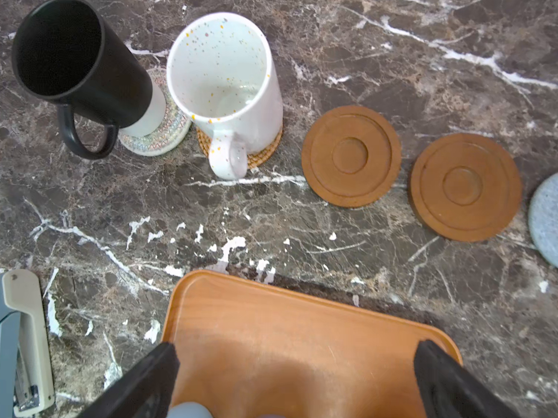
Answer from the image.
TCP line-up move for the black mug located at column 75, row 67 (centimetres) = left: 23 and up: 10
the speckled white mug located at column 223, row 84 sideways correction (centimetres) = left: 8
offset from gripper axis to the tray located at column 307, row 358 (centimetres) = right: 2 and down: 16
the speckled white mug located at column 223, row 84 up/down offset (gripper frame) (centimetres) = up: 8
forward reach from the gripper tips to the tray located at column 307, row 358 (centimetres) = 11
